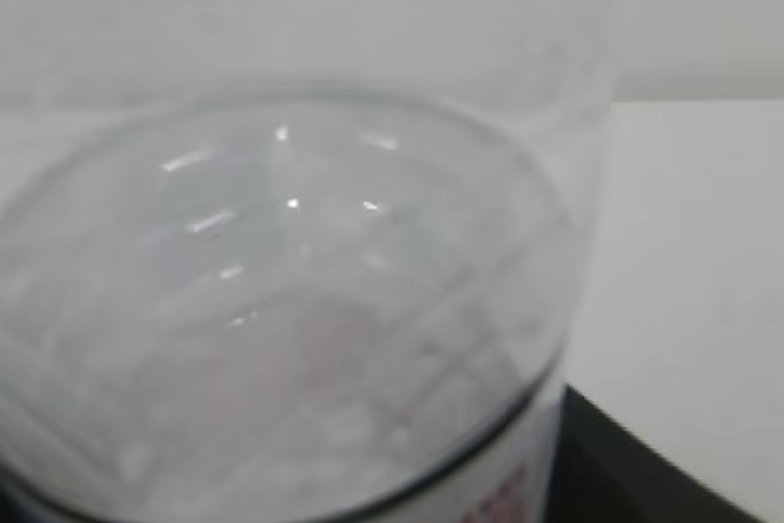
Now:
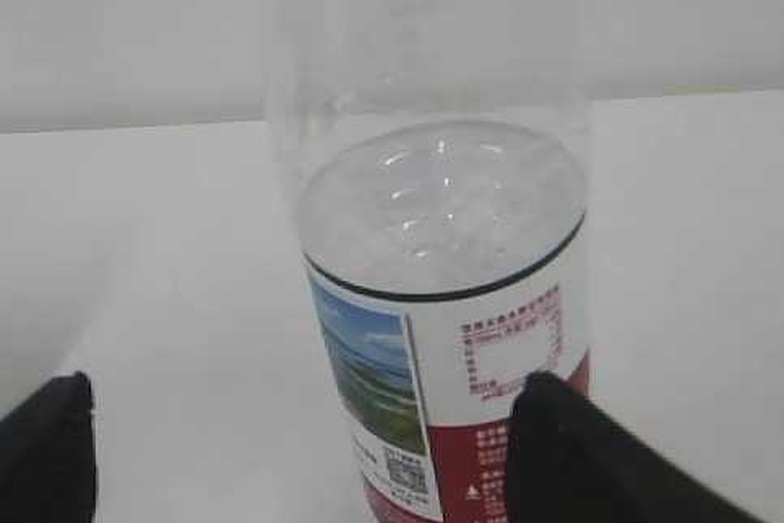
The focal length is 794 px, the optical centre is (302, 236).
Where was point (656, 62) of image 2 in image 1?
[561, 67]
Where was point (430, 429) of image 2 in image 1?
out of view
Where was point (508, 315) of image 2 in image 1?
moved
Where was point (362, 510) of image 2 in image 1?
out of view
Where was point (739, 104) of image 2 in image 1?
[660, 125]
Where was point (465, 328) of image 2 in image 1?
moved
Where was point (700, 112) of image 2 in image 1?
[614, 134]
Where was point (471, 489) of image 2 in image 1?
out of view
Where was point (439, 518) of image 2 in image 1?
out of view
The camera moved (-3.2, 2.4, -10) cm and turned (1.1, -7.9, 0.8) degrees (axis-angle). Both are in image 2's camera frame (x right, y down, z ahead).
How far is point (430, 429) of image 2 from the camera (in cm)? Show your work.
In image 1: out of view, so can't triangulate
Depth ≈ 16.6 cm
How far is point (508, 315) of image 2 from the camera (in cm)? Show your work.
In image 1: it moved, so can't triangulate
Depth ≈ 14.9 cm
